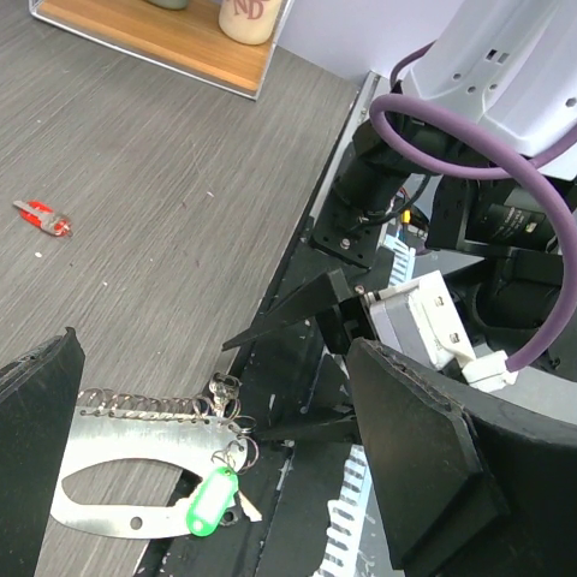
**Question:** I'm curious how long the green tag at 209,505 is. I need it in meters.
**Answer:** 0.049 m

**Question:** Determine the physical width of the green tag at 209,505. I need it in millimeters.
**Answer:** 22 mm

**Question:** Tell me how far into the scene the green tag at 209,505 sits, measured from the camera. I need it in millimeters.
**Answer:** 319 mm

